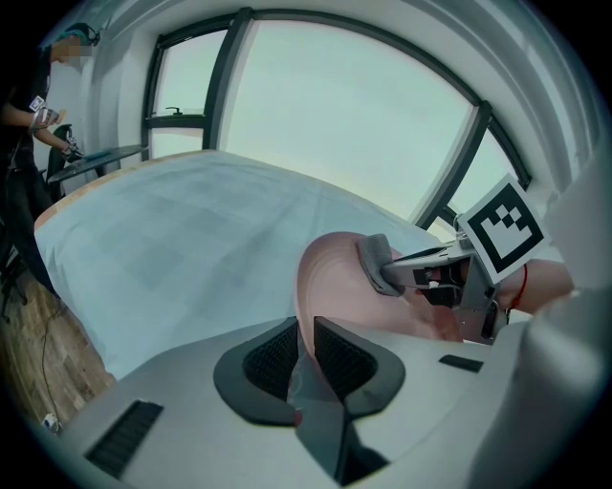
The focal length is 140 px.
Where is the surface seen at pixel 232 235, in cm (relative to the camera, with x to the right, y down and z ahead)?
(-10.0, -1.4, 18.6)

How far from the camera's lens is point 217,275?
134mm

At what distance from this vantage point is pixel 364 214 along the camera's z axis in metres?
0.456

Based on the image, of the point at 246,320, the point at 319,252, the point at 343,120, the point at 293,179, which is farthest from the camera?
the point at 343,120

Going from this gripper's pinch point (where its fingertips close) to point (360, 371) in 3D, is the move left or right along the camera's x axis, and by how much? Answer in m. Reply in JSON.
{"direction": "right", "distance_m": 0.020}

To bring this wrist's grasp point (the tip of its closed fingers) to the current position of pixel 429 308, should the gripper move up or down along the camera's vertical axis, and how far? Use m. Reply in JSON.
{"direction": "down", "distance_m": 0.043}

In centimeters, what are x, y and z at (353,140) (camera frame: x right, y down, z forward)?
(29.0, -64.3, 74.9)

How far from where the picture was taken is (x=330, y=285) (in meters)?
0.156

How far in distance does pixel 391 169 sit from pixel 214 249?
1053mm

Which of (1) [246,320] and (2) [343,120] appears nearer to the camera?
(1) [246,320]

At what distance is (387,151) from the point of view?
74.0cm

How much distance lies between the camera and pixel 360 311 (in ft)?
0.487

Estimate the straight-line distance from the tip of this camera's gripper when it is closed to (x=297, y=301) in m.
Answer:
0.021

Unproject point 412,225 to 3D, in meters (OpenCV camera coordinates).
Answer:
(0.531, -0.098, 0.623)

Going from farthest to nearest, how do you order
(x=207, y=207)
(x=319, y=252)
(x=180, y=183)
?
1. (x=180, y=183)
2. (x=207, y=207)
3. (x=319, y=252)

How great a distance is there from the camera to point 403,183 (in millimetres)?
835

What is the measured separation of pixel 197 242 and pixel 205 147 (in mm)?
1170

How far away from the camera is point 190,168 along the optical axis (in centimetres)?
33.4

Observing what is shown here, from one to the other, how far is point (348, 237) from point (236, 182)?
0.305m

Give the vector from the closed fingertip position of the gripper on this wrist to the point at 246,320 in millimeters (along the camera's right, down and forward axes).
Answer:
(-60, 12, 2)

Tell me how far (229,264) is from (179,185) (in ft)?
0.850

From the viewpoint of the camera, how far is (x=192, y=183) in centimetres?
26.4

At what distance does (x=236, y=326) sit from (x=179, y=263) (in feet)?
0.307

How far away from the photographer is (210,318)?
101 mm

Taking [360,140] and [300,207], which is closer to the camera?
[300,207]

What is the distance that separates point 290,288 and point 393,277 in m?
0.146
